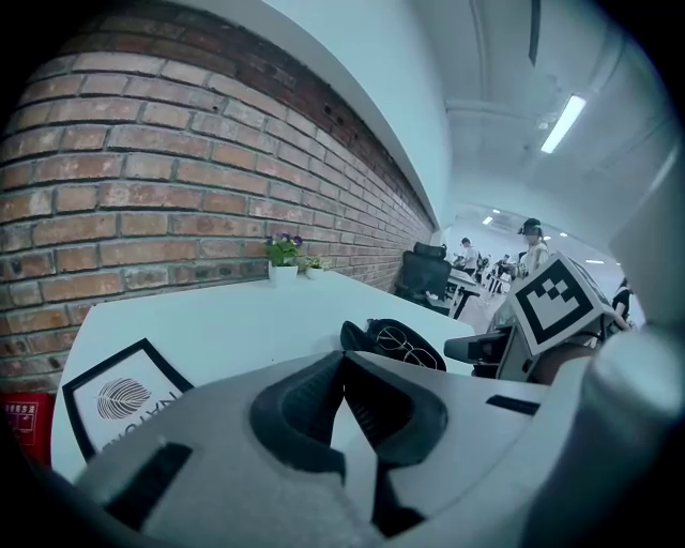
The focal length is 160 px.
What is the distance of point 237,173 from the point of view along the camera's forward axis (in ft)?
1.06

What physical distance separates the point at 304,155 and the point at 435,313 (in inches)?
27.34

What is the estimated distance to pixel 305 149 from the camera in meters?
0.44

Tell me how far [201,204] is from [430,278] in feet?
5.68

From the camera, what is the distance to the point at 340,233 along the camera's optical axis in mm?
732

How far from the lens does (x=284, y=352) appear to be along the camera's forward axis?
0.24 metres

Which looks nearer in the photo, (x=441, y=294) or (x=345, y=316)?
(x=345, y=316)

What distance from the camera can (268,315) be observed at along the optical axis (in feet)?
1.05

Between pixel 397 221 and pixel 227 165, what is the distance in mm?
1239

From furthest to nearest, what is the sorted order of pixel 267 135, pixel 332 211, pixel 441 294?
pixel 441 294 → pixel 332 211 → pixel 267 135

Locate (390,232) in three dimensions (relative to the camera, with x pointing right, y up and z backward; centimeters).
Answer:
(36.8, 31.5, -121.3)

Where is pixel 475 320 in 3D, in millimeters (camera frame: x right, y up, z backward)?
(2653, -954, -2623)

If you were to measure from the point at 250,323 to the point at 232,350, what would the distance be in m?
0.08

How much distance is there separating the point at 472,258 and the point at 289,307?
4.69 metres

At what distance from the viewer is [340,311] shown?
405 millimetres

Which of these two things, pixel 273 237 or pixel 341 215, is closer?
pixel 273 237

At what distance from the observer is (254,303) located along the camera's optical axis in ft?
1.14

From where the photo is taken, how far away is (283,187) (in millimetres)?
438

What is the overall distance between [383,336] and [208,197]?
48.9cm

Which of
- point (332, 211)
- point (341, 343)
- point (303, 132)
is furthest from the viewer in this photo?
point (332, 211)

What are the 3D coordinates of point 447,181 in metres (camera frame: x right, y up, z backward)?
(1.832, 1.604, -2.304)

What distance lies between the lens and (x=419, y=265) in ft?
5.19

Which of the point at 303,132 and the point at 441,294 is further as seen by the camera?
the point at 441,294
